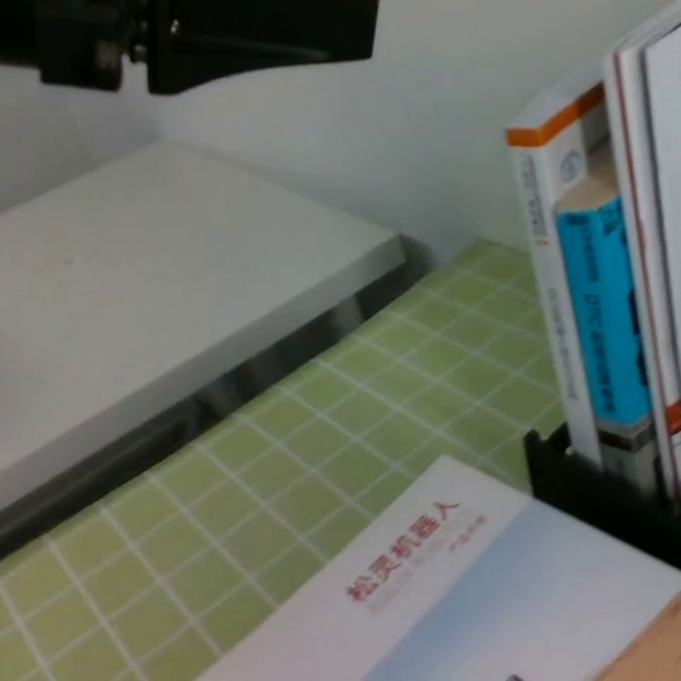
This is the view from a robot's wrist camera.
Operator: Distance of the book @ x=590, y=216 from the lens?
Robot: It's roughly 33.4 cm from the lens.
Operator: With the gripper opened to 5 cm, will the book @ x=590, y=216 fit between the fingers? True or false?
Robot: true
